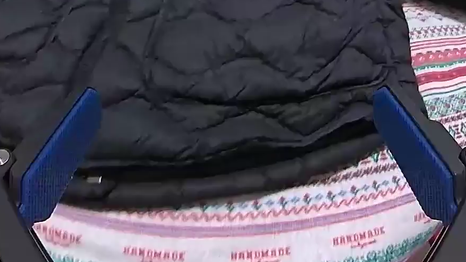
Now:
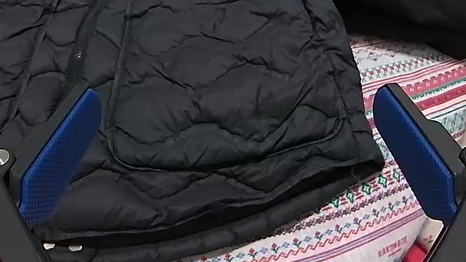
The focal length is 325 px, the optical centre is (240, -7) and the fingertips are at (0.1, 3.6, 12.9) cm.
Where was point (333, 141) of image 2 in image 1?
[378, 88]
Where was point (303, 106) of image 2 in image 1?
[350, 49]
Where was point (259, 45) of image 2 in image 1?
out of view
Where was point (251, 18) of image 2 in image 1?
out of view
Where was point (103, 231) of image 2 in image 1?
[127, 160]
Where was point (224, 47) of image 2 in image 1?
out of view
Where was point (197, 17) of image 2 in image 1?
out of view
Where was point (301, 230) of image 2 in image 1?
[337, 183]
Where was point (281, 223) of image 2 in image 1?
[317, 172]
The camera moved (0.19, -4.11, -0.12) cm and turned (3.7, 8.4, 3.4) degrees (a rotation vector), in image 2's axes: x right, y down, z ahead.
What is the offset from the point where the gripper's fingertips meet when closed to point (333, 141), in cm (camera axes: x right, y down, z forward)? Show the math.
Same point in image 1: (378, 88)
Lens distortion: too large to triangulate
Depth by eye ≈ 25.7 cm
Right of the camera ≈ 8.2 cm
Down from the camera ≈ 13.1 cm
From the fingertips = (right, down, depth) - fingertips = (8.2, 13.1, 25.7) - (0.1, 3.6, 12.9) = (8.1, 9.5, 12.8) cm
Between the fingers? no
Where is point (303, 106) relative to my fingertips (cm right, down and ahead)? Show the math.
Same point in image 1: (350, 49)
Lens distortion: too large to triangulate
Depth by eye ≈ 27.8 cm
Right of the camera ≈ 5.8 cm
Down from the camera ≈ 10.3 cm
From the fingertips = (right, down, depth) - fingertips = (5.8, 10.3, 27.8) - (0.1, 3.6, 12.9) = (5.7, 6.7, 14.9) cm
Between the fingers? no
